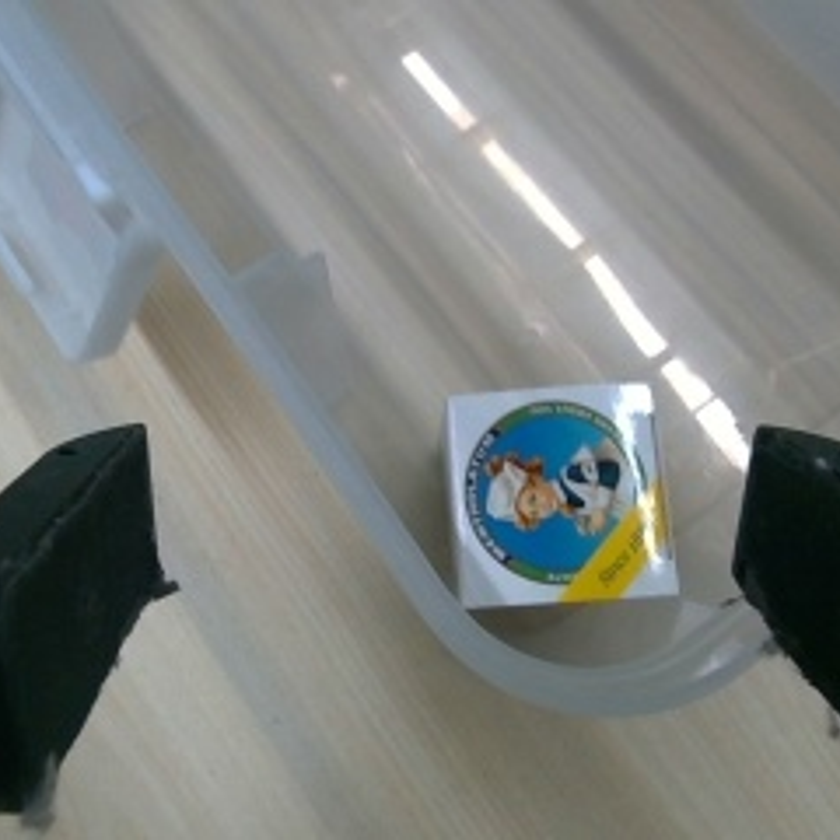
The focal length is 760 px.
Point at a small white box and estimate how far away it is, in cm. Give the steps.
Location: (558, 512)
Edge pixels: (552, 391), (568, 601)
Size in pixels = √((568 - 552)² + (601 - 391)²) = 211 px
Real size ≈ 4.2 cm
Depth = focal length × real size / size in pixels = 760 × 4.2 / 211 = 15.1 cm
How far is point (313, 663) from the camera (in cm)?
21.5
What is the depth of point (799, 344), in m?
0.233
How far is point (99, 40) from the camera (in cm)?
26.6
